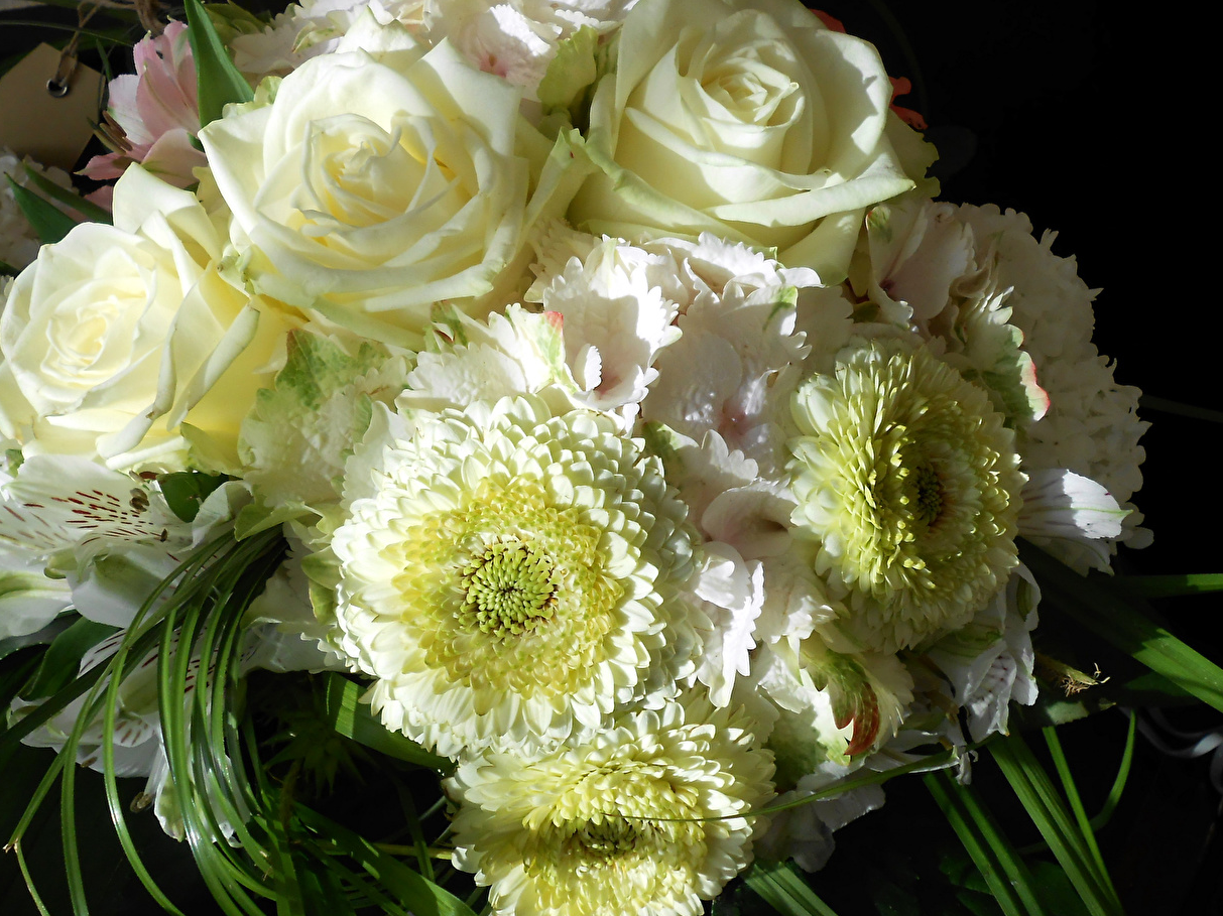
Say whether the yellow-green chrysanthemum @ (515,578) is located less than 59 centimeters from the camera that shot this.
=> yes
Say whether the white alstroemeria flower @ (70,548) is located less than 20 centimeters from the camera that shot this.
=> no
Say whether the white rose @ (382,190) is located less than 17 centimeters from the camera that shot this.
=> no
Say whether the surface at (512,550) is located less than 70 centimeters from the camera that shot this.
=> yes
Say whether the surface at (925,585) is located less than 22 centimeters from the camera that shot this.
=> no
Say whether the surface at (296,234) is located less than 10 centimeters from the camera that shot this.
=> no
